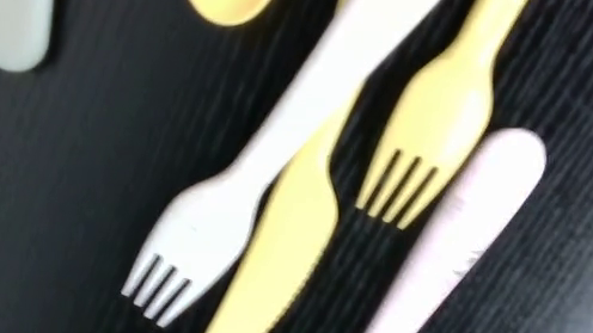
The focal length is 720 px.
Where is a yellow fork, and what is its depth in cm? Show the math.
Pixel: (439, 121)
Opposite edges: (425, 66), (493, 100)
Size in pixels = sqrt((493 - 425)^2 + (100 - 66)^2) = 76 px
Real size ≈ 2.3 cm
Distance from the camera = focal length * real size / size in pixels = 720 * 2.3 / 76 = 21.8 cm
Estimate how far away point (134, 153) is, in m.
0.23
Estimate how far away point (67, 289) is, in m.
0.24
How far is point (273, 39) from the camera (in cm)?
22.0
